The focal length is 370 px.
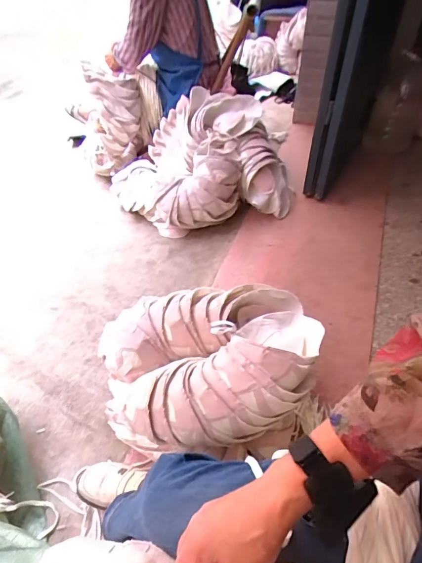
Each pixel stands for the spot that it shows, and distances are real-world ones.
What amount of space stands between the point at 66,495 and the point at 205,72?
5.245 feet

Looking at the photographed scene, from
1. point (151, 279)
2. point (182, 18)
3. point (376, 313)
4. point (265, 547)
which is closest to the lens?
point (265, 547)

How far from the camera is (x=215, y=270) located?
1296mm

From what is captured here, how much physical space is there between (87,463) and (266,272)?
2.549 ft

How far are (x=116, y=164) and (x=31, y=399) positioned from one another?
3.644ft

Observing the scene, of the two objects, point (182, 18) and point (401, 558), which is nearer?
point (401, 558)

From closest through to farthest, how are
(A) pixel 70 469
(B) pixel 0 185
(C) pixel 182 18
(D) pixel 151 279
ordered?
(A) pixel 70 469 → (D) pixel 151 279 → (C) pixel 182 18 → (B) pixel 0 185

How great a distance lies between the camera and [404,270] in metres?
1.252

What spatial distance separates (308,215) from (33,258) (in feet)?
3.825

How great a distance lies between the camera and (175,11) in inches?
55.11

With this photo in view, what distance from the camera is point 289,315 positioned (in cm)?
88.6

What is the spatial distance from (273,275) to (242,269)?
0.106 meters

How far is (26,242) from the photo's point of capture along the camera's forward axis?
5.375 feet

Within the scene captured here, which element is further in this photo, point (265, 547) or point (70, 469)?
point (70, 469)

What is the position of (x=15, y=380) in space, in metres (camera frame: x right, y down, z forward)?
(-0.570, 0.287, 1.075)

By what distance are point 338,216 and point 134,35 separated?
3.415 ft

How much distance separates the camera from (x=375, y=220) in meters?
1.429

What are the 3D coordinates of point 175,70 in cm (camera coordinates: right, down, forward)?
(-14.7, -87.4, 153.0)

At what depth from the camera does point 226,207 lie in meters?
1.355

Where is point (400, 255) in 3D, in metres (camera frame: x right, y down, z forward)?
(0.667, -0.093, 1.302)

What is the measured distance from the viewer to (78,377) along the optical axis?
40.85 inches

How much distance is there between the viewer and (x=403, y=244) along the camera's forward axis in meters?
1.336

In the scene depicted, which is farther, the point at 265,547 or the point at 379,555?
the point at 379,555
